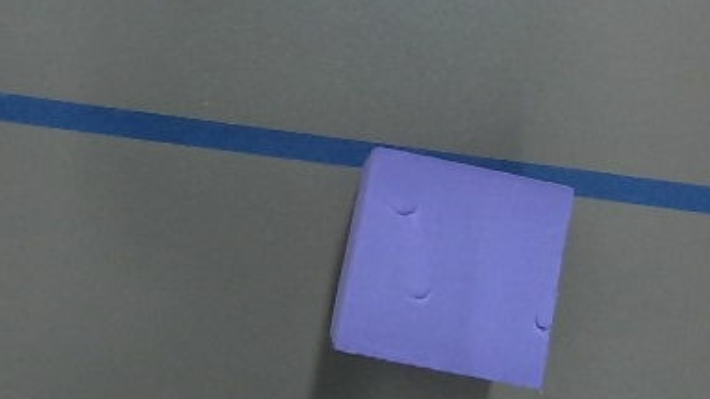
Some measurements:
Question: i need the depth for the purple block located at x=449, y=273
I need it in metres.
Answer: Approx. 0.246 m.

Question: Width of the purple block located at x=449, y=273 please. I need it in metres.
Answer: Approx. 0.062 m.

